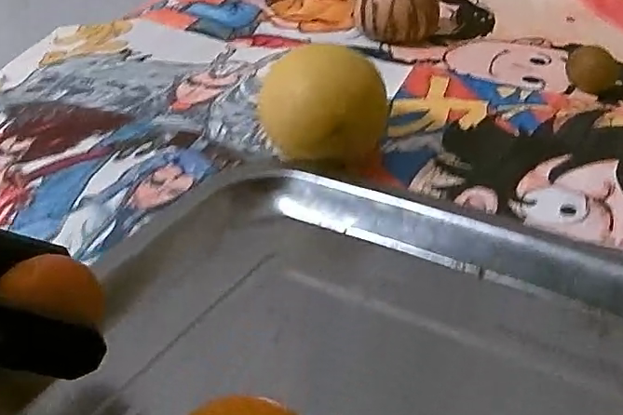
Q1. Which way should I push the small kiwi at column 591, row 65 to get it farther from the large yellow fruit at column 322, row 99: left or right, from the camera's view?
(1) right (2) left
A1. (1) right

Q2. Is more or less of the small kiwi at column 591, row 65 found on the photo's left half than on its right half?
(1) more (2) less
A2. (2) less

